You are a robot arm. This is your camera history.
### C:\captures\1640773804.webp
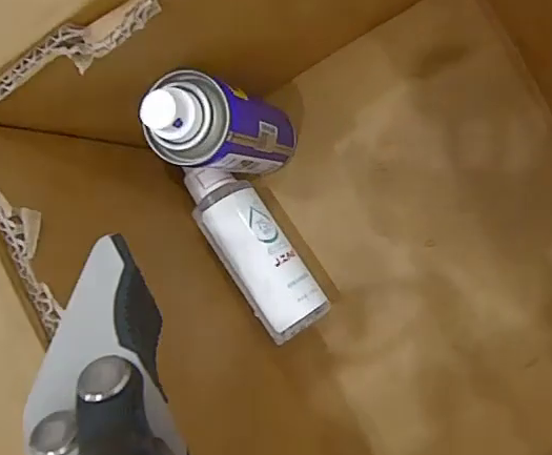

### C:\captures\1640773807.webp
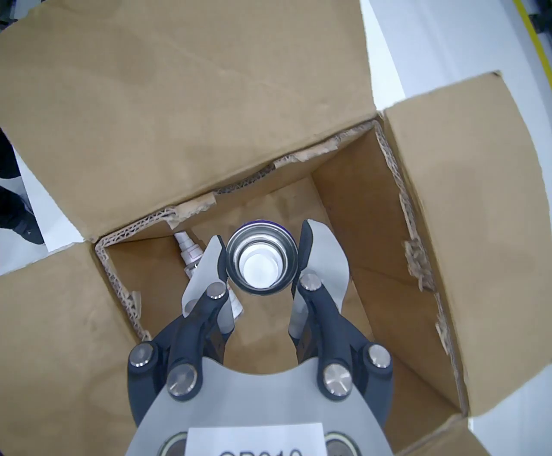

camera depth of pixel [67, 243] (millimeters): 291
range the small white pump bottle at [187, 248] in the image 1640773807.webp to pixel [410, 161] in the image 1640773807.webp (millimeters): 255
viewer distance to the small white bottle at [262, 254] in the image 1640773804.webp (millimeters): 294
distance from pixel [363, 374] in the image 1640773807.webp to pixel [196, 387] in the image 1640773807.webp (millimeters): 51
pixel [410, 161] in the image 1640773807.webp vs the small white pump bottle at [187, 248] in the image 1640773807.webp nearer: pixel [410, 161] in the image 1640773807.webp
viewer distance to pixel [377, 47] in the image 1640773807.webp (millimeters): 334
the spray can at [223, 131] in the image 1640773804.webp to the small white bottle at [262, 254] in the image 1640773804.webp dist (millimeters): 82
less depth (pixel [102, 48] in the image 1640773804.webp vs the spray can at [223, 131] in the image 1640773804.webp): pixel [102, 48] in the image 1640773804.webp
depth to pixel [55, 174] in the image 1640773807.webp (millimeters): 129
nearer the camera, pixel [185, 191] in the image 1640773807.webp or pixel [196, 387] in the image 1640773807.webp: pixel [196, 387] in the image 1640773807.webp
